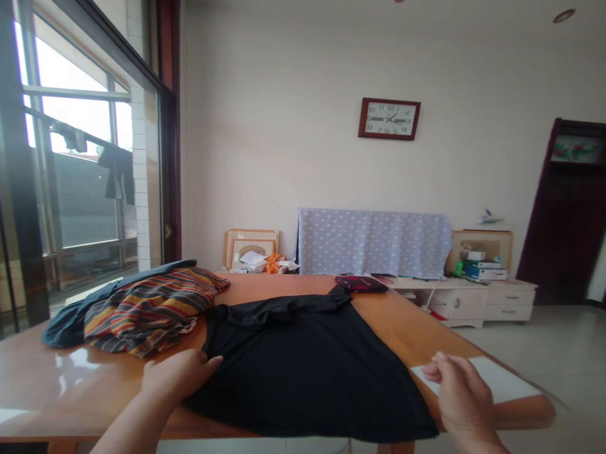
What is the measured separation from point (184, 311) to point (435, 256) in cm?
205.0

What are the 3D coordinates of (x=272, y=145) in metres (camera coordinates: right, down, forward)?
(-0.264, -0.917, 1.730)

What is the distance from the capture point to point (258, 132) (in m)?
1.696

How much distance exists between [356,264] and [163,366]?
1.602 metres

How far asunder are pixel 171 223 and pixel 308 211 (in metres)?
1.074

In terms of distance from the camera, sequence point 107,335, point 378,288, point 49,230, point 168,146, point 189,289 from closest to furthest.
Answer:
point 107,335 → point 189,289 → point 378,288 → point 168,146 → point 49,230

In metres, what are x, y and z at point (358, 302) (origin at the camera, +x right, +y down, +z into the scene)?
(0.209, 0.385, 0.763)

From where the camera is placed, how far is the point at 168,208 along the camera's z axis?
1487 mm

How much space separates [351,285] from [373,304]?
14.4cm

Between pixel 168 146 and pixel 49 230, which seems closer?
pixel 168 146

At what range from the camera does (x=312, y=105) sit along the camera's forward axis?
169.3cm

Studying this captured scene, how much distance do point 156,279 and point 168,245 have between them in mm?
1071

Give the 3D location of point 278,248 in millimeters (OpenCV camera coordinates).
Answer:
(-232, 274, 1859)

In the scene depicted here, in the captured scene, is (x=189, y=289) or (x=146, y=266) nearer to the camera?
(x=189, y=289)

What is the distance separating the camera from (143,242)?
1542 mm

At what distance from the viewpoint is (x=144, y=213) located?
151.1 centimetres

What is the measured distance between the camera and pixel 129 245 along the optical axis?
3259 millimetres

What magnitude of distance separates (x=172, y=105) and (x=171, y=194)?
775mm

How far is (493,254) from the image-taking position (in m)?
2.309

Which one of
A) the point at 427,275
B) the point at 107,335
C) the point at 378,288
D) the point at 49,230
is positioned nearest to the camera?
the point at 107,335

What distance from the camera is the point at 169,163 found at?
144.5 cm

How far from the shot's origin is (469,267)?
2.004 m

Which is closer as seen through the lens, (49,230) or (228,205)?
(228,205)
